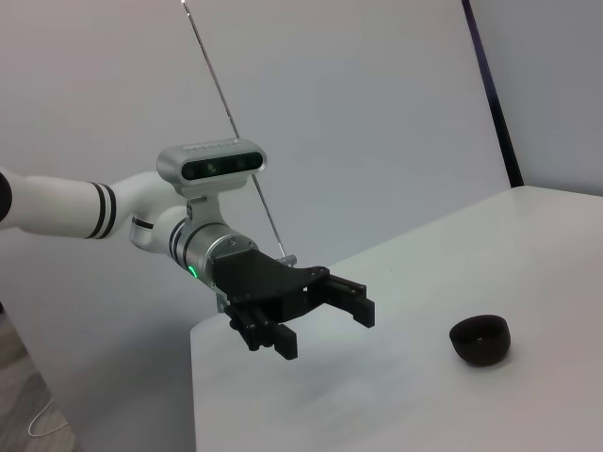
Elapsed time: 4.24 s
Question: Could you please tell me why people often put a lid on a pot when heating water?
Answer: A lid keeps the heat in, so the water boils sooner.

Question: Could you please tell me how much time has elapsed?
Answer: 4.24 seconds

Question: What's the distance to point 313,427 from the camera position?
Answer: 20.4 inches

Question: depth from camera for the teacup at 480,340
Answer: 20.2 inches

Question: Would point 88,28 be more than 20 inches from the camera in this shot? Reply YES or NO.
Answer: YES

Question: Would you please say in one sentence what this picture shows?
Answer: The picture shows a robot arm with a gripper near a small, dark, round container on a white table.

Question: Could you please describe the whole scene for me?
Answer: A white robot arm with a black two-fingered gripper and a silver camera mounted on it reaches in from the left over a white surface. A small dark bowl-like container sits on the right. Behind them is a plain, pale grey backdrop.

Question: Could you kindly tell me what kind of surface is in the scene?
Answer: A plain white tabletop

